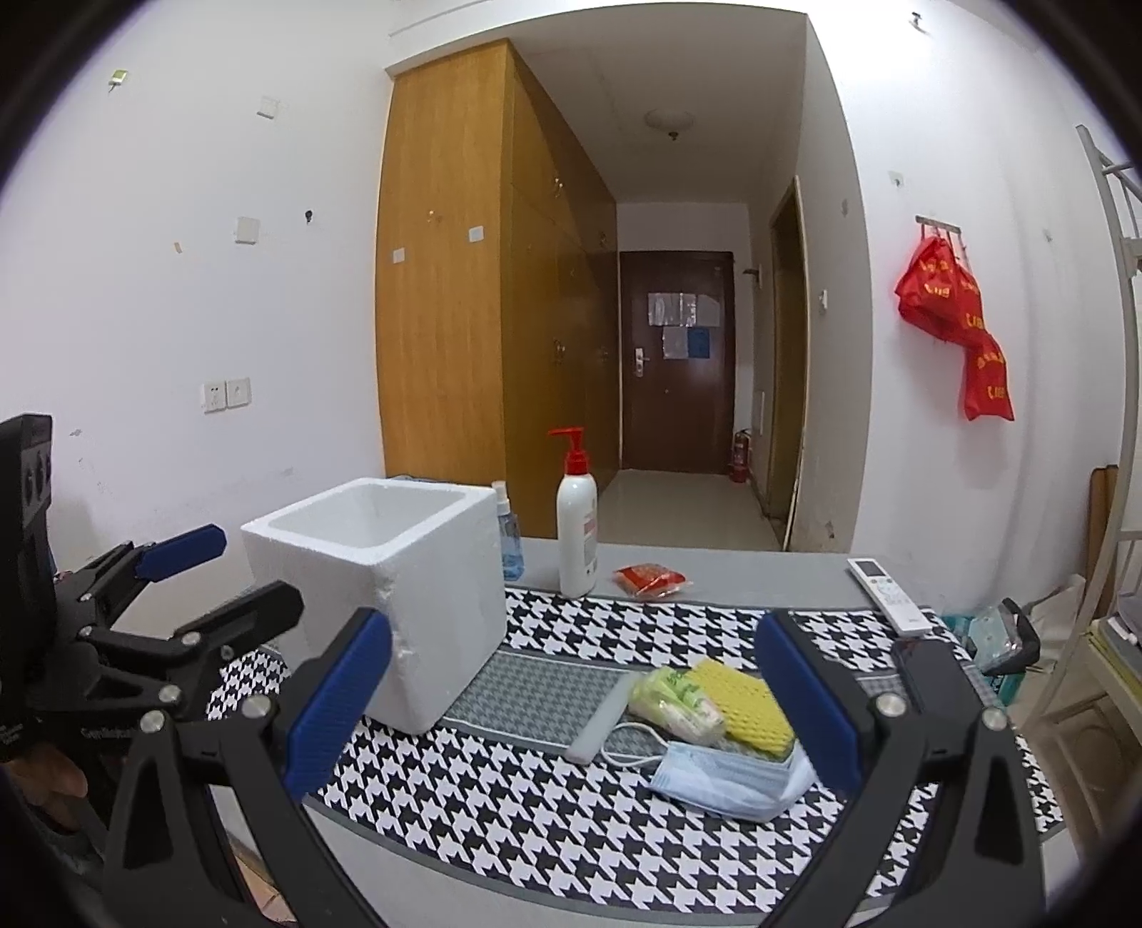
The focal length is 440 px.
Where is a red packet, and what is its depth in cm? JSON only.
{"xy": [652, 580], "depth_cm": 50.4}
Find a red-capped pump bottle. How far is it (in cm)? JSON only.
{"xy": [577, 522], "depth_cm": 49.1}
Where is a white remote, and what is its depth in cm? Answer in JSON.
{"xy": [889, 594], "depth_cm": 42.2}
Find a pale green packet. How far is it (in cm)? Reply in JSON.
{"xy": [675, 704], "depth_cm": 29.4}
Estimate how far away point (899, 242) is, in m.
0.940
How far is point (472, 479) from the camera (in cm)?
169.8
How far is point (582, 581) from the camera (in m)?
0.514
